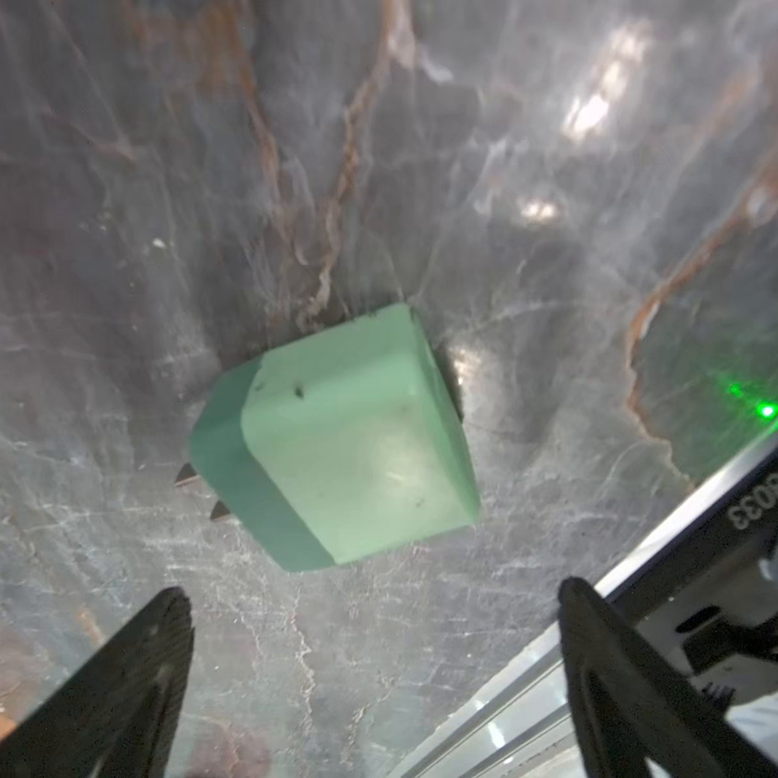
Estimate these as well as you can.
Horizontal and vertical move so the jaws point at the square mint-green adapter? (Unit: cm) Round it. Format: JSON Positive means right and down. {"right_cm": -1, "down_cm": -4}
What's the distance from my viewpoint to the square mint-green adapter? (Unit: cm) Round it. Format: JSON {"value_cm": 8}
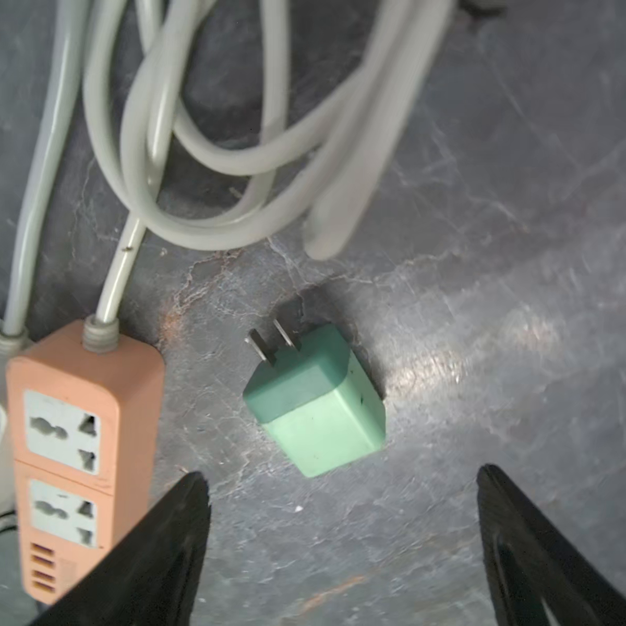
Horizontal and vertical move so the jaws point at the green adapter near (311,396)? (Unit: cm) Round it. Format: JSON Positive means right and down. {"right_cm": -1, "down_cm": 0}
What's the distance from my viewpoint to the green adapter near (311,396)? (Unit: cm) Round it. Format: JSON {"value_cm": 13}
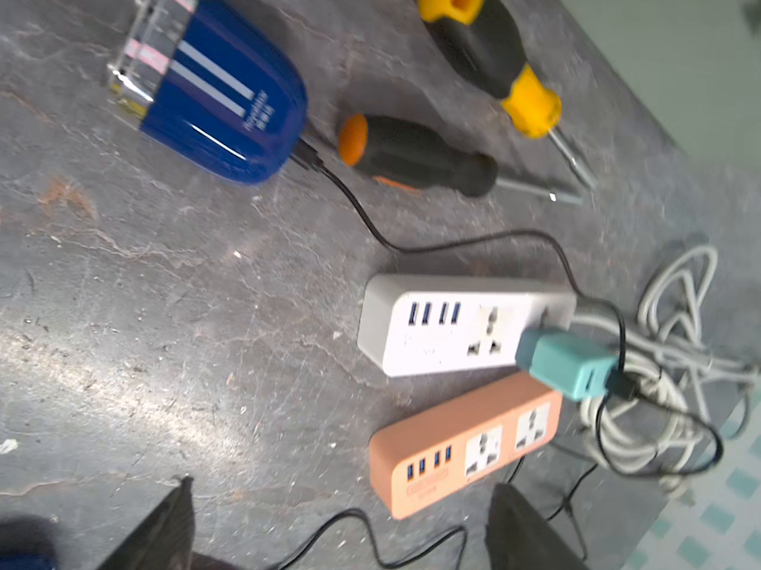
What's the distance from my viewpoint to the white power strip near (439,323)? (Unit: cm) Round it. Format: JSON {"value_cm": 23}
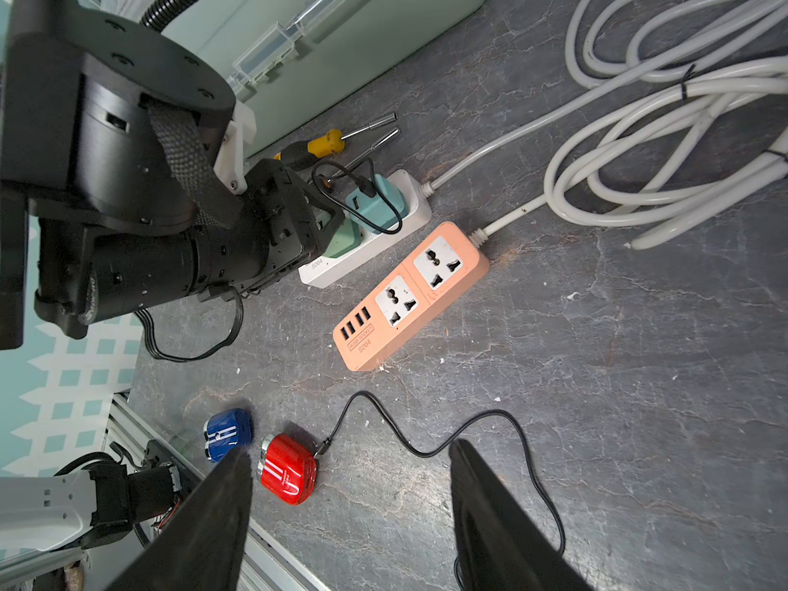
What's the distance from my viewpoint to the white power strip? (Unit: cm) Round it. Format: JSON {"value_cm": 37}
